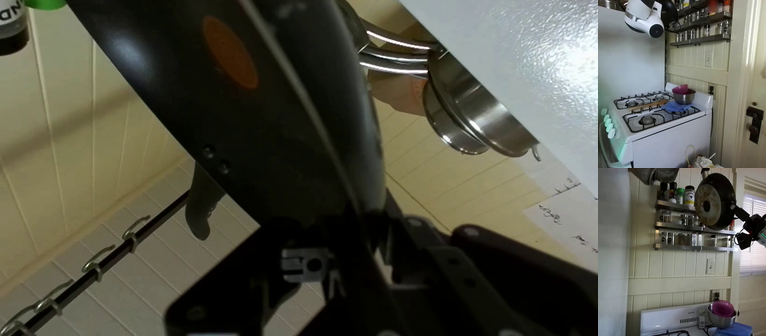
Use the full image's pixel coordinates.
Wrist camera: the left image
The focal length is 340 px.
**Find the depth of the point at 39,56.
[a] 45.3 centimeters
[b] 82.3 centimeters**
a

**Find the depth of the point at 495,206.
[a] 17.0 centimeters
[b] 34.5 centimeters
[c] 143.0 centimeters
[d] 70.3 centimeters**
c

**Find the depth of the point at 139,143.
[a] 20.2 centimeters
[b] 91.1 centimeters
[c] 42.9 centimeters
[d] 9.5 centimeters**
b

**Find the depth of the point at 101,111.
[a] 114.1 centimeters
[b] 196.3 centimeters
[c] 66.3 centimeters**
c

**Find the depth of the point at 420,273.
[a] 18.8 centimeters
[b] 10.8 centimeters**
b

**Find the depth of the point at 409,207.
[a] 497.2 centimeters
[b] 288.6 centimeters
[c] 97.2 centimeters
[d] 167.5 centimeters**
d

